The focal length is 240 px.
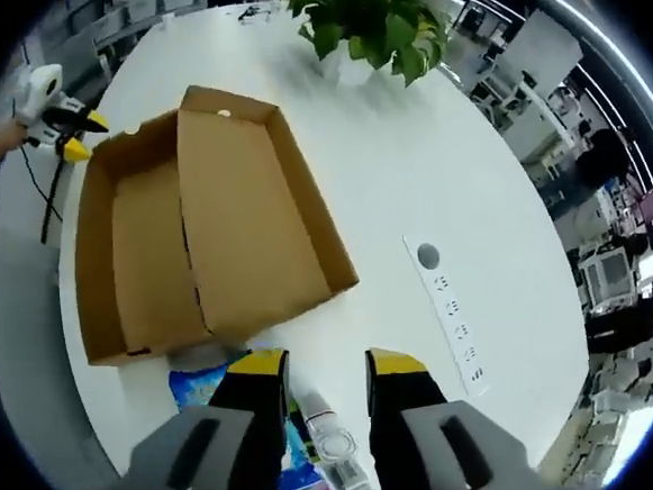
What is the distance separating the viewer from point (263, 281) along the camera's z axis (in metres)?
0.224

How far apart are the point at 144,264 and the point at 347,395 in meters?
0.308

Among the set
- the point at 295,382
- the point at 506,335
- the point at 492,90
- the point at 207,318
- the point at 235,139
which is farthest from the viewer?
the point at 492,90

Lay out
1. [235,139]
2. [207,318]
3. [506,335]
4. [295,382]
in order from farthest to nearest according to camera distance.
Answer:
[506,335], [235,139], [295,382], [207,318]

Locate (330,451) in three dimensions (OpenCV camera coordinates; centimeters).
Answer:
(0.3, 14.8, 12.2)

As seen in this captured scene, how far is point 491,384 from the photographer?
0.273m

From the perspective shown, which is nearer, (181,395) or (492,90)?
(181,395)

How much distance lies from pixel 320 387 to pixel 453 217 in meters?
0.346

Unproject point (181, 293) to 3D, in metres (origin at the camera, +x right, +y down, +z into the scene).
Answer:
(-0.177, 0.059, 0.246)

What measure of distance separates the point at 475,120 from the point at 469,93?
115.28 inches

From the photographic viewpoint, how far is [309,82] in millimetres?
449

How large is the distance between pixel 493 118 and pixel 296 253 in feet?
10.761

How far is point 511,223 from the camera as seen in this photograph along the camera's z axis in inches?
16.55

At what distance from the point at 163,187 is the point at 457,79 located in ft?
14.260

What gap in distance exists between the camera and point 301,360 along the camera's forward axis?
0.821ft

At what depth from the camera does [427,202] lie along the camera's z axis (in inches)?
14.81

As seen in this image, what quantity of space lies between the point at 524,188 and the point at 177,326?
2.783ft

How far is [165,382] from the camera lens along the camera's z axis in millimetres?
201

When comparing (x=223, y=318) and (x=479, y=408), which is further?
(x=479, y=408)

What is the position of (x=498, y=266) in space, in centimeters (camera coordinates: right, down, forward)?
(32.6, 4.1, 36.2)

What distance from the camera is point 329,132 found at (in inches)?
15.47

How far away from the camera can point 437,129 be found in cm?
47.8

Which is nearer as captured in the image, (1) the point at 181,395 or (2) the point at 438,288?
(1) the point at 181,395
